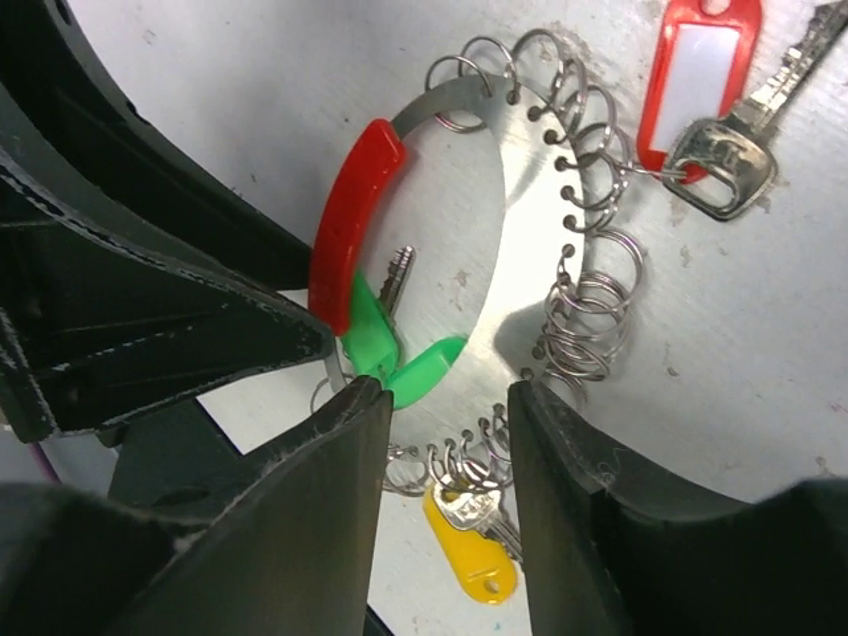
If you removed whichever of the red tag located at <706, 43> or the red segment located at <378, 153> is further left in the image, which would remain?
the red tag
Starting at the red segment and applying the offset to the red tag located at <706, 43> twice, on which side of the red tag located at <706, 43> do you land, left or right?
right
